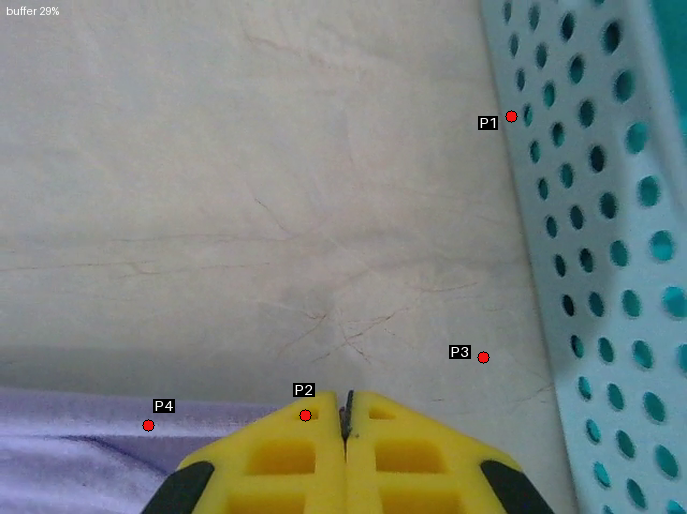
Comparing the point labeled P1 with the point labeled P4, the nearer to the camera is the point labeled P4.
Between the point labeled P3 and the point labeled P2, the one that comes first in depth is the point labeled P2.
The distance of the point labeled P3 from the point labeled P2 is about 11 cm.
